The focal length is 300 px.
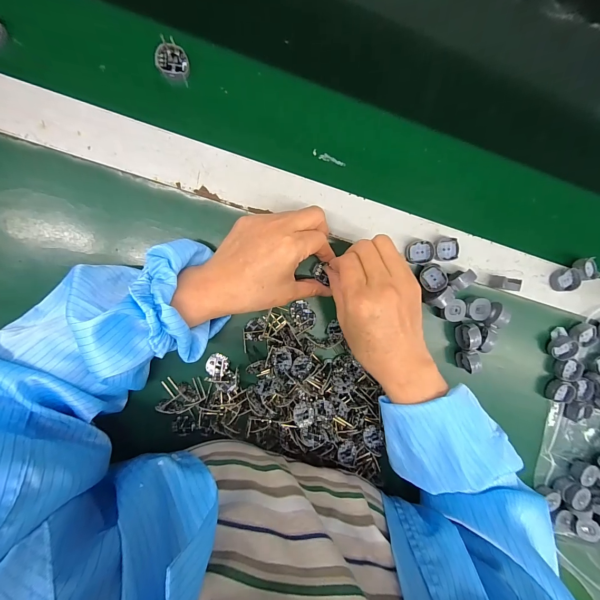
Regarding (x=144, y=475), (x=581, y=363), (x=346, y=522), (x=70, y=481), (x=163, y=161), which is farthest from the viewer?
(x=581, y=363)

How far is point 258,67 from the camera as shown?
30.7 cm

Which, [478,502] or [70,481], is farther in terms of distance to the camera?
[478,502]

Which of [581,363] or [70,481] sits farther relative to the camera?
[581,363]

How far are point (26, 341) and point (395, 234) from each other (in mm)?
350

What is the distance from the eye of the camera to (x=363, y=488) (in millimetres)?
295

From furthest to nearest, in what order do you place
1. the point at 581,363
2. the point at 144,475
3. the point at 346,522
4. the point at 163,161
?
the point at 581,363
the point at 163,161
the point at 346,522
the point at 144,475

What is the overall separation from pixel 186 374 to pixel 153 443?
0.080 metres

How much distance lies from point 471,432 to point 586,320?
0.236 m

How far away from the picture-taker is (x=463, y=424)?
0.271 meters

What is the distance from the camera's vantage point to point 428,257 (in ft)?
1.076

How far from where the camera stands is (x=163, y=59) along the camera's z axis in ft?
0.935

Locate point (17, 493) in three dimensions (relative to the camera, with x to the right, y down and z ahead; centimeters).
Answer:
(-16.7, 11.4, 17.9)

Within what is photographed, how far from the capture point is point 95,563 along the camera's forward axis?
0.529 feet

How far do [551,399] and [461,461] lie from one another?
208mm

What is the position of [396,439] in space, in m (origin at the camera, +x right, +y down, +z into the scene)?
(0.091, 0.132, 0.286)

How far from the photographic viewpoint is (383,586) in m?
0.221

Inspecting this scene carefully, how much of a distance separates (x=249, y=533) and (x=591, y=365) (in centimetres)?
43.5

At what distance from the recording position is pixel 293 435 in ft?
1.059

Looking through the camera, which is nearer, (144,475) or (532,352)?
(144,475)

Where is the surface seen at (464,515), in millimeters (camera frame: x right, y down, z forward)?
(148, 195, 273)

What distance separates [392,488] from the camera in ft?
1.133

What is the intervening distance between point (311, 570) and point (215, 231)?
0.293 metres
